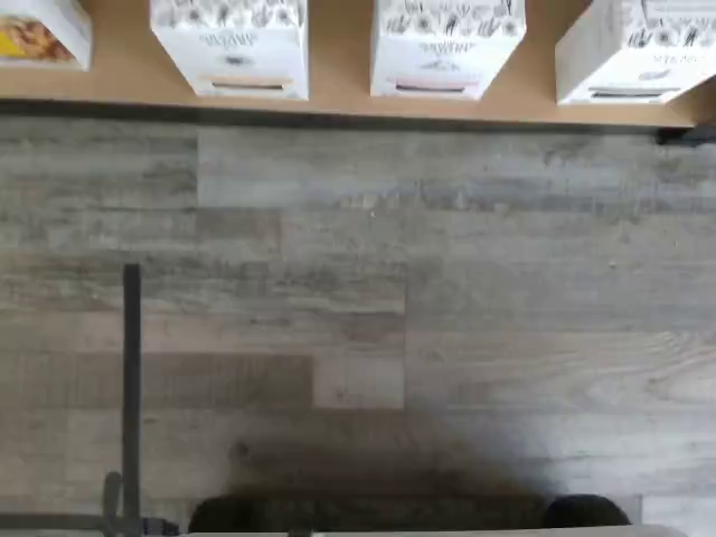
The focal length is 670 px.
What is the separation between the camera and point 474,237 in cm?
80.2

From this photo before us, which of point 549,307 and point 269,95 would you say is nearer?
point 269,95

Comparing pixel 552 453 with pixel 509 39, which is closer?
pixel 509 39

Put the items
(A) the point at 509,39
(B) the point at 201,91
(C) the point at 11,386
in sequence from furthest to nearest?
(C) the point at 11,386 → (B) the point at 201,91 → (A) the point at 509,39

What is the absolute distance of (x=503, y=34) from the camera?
558mm

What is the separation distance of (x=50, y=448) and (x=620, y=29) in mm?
725

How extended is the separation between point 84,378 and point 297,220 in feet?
0.99

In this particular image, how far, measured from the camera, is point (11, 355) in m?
0.77

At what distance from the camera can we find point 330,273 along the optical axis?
31.20 inches

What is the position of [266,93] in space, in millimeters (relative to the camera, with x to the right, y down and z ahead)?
(-105, -195, 703)

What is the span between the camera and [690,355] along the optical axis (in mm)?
807

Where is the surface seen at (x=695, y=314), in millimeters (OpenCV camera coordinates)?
(391, 41, 810)

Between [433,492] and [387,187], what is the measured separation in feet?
1.18

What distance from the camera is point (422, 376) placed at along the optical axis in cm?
79.0

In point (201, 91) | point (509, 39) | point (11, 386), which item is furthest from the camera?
point (11, 386)

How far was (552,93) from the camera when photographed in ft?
2.43

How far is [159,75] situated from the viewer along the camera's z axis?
72.3cm

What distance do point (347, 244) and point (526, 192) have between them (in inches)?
8.78

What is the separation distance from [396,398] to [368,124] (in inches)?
12.61

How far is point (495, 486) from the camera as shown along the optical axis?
78.8 centimetres

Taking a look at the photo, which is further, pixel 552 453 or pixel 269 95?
pixel 552 453

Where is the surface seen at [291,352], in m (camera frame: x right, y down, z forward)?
(-0.089, 0.084, 0.786)

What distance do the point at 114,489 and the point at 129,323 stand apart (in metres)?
0.19
